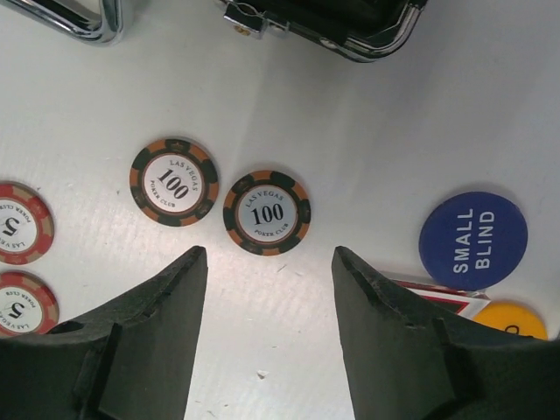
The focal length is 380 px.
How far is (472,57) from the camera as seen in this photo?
153 millimetres

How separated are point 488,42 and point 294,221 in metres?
0.11

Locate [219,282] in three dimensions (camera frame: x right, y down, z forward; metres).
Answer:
(-0.030, 0.035, 0.183)

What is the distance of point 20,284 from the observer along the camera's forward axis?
184 millimetres

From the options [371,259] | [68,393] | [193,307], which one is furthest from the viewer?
[371,259]

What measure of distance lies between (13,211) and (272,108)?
0.13 m

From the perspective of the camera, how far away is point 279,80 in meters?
0.16

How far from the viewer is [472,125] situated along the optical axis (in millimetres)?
160

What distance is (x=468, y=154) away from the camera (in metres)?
0.16

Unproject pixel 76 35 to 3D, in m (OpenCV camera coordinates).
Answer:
(-0.081, -0.069, 0.147)

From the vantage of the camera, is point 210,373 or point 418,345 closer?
point 418,345

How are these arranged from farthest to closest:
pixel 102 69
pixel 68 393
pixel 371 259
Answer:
pixel 371 259 > pixel 102 69 > pixel 68 393

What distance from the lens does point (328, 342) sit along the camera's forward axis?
0.19 m

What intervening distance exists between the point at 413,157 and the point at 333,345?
3.95 inches

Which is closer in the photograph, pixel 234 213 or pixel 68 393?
pixel 68 393

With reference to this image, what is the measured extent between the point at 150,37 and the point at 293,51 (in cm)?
5.9

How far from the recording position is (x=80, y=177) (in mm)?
169

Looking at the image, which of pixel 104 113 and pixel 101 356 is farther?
pixel 104 113

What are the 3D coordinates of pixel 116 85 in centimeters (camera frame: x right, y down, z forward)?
(-6.9, -5.3, 15.8)

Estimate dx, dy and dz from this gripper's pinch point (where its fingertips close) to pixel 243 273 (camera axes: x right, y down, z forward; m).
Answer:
(-0.013, 0.014, 0.032)

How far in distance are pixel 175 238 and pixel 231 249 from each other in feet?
0.09

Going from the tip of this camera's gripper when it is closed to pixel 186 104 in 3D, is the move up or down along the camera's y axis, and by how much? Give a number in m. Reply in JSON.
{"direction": "up", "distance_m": 0.062}

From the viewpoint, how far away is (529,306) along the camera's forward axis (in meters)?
0.18

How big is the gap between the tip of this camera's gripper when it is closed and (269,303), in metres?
0.05

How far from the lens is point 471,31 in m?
0.15

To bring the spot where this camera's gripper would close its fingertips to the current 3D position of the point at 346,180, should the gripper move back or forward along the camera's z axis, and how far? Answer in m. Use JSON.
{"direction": "forward", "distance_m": 0.019}

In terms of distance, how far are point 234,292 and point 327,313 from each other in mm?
47
